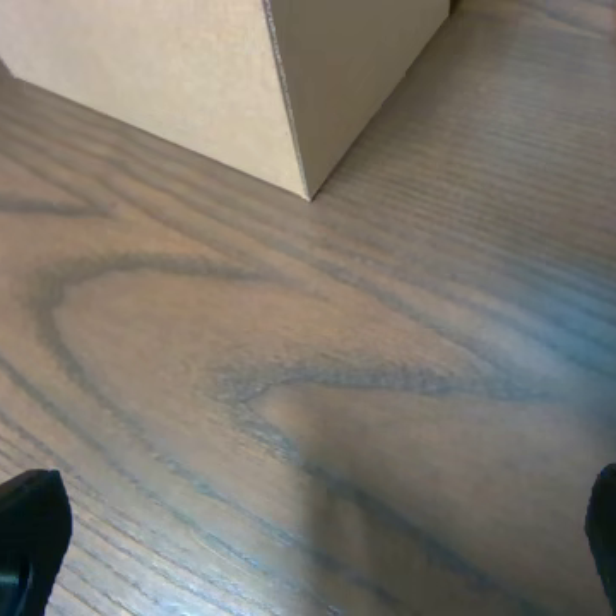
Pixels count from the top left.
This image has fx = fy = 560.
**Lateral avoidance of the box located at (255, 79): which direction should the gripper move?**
right

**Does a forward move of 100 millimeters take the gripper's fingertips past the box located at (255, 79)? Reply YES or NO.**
NO

